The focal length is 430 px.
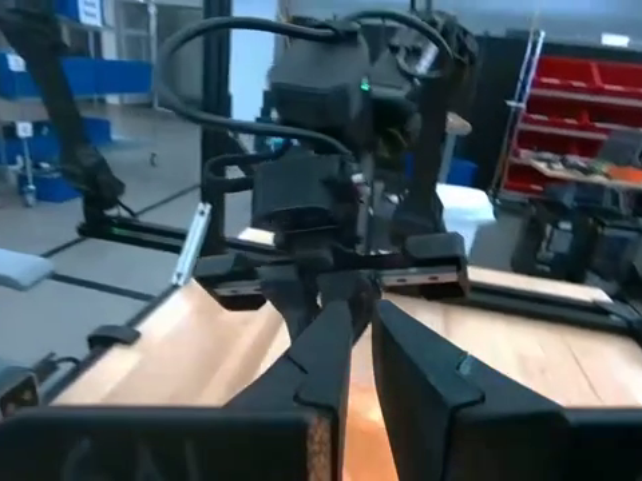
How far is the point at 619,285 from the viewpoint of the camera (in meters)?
2.478

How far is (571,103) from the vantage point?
3.337 meters

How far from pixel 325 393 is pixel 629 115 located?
4.087 m

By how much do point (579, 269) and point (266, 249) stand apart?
229.4cm

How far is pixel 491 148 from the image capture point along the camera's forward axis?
139.68 inches

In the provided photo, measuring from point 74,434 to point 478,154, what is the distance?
3.857m

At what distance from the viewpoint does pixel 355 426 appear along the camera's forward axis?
1.395 ft

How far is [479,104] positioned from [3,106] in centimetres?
342.8

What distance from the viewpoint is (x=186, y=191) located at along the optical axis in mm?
3534

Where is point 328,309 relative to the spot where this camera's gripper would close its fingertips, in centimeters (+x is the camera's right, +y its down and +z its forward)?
(-0.8, -0.3, -1.0)

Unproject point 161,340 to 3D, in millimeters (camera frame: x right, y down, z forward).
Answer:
(-195, 121, 521)

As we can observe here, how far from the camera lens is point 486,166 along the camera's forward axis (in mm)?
3584

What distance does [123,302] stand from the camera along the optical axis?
6.600ft

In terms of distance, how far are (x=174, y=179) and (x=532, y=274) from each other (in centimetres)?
292.0

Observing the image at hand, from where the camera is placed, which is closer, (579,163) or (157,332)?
(157,332)

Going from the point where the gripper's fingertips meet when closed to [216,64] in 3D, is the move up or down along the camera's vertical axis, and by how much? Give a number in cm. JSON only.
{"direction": "up", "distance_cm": 27.2}

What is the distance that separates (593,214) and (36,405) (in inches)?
109.45

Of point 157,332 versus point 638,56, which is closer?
point 157,332

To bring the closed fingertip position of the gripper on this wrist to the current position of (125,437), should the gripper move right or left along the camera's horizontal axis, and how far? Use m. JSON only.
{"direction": "left", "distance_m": 0.025}

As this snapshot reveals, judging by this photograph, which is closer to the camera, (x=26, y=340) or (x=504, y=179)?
(x=26, y=340)

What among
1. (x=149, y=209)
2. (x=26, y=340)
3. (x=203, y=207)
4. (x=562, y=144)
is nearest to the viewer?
(x=203, y=207)

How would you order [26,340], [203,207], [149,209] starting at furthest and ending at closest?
[149,209] > [26,340] > [203,207]

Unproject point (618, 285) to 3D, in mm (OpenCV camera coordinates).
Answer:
(1715, 258, 2479)

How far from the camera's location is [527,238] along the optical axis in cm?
268.2

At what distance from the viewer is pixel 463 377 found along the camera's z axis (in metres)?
0.066

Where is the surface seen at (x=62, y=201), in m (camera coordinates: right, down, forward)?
(-1.894, -0.289, 3.113)

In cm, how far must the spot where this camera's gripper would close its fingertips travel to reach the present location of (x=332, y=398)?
5.0
